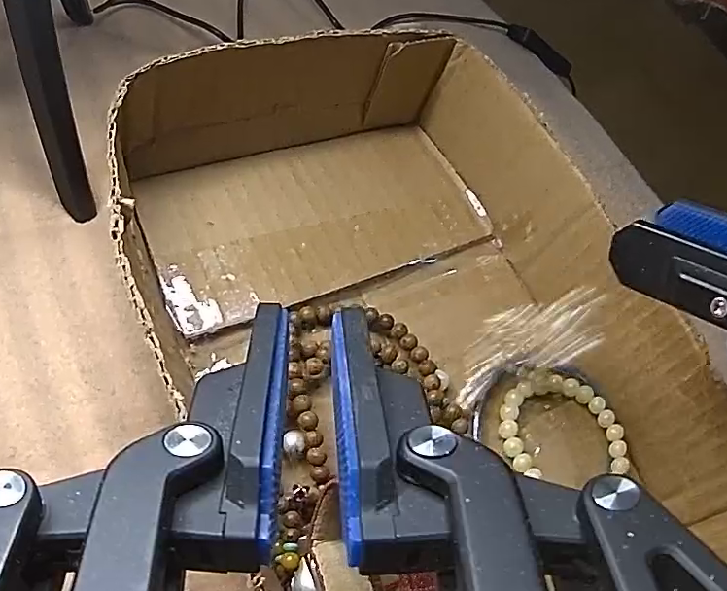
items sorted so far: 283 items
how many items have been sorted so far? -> 283 items have been sorted so far.
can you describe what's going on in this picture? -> a black gripper with blue pads is reaching into an open container with rough-cut edges. inside are strings of beads, some brown and some pale. there are also black cables on the surface behind it.
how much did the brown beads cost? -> i can't tell the price of the brown beads from a photo.
What depth does the camera see pixel (210,354) at? [cm] -> 21.7 cm
If you measured from the camera, would pixel (213,407) or the open cardboard box located at (266,65) be closer? -> Pixel (213,407)
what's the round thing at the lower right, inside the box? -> a loop of pale yellowish beads
